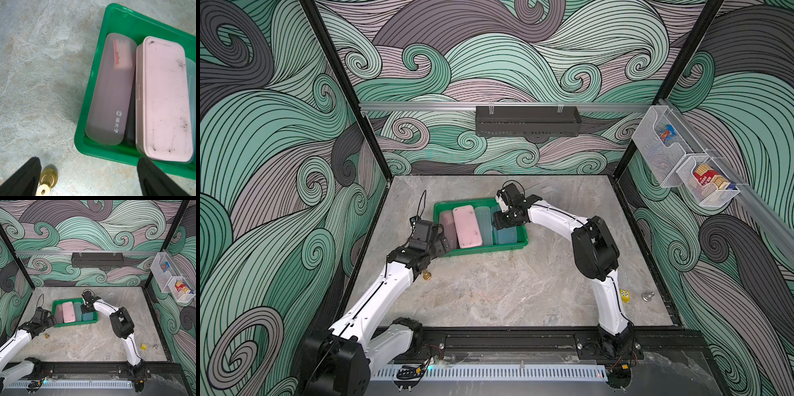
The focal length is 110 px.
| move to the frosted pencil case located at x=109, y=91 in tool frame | Right by 0.038 m, then up by 0.005 m, then forward by 0.131 m. |
